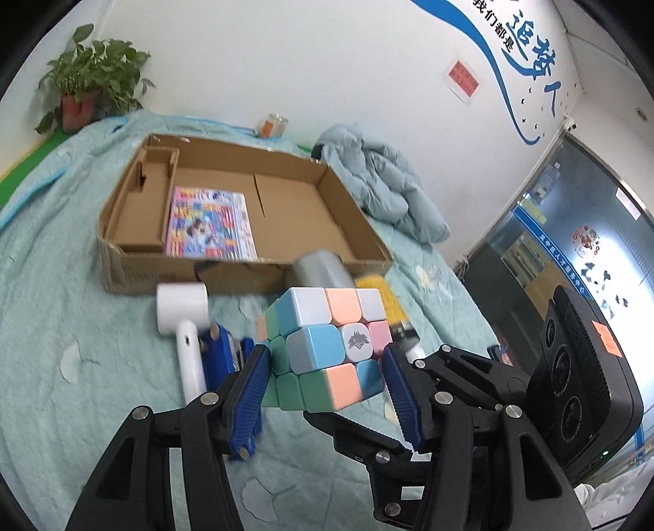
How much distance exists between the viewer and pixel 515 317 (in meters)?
2.190

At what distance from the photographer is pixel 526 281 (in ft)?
6.884

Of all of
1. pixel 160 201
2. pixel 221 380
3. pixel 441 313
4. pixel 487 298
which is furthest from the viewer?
pixel 487 298

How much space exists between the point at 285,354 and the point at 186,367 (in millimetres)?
189

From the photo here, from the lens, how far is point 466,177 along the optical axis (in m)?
1.637

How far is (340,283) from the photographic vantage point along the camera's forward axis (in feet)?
1.098

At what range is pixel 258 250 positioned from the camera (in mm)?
443

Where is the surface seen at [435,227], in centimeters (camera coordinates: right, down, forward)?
(36.0, -18.3, 76.5)

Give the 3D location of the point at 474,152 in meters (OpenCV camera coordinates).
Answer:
(1.097, -0.963, 1.454)

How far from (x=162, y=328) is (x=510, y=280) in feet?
9.862

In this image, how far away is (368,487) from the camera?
0.793 feet

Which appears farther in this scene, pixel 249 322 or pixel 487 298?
pixel 487 298

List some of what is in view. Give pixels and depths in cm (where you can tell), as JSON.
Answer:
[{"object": "magazine", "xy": [208, 225], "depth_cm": 36.8}, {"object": "teal bedspread", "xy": [61, 286]}, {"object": "pastel puzzle cube", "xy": [322, 347], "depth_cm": 10.1}, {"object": "open cardboard box", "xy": [348, 228], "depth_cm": 59.5}]

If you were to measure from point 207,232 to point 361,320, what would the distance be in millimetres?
327

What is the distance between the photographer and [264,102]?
0.819 meters

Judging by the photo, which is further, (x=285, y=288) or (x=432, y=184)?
(x=432, y=184)

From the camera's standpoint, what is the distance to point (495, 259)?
242.8 centimetres

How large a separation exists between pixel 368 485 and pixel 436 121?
5.377 feet
